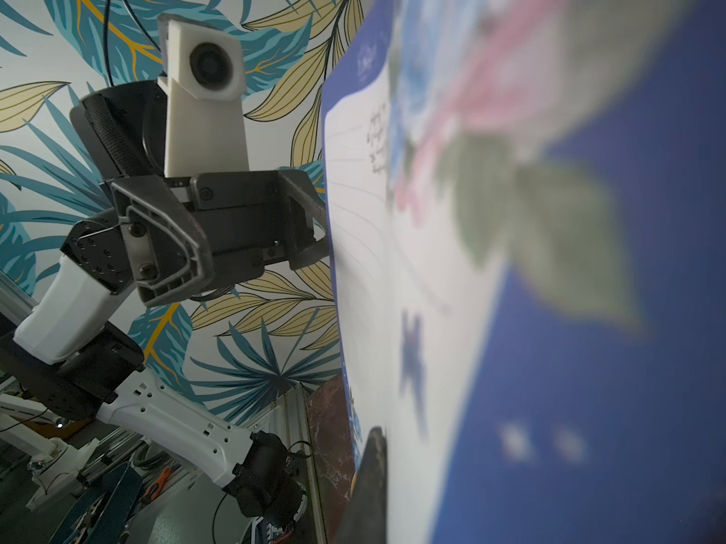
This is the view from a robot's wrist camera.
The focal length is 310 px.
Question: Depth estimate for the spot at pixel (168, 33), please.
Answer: 16.3 cm.

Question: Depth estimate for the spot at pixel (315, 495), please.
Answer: 53.9 cm.

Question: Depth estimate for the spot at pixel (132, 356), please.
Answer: 44.4 cm.

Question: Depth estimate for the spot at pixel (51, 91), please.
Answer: 56.3 cm.

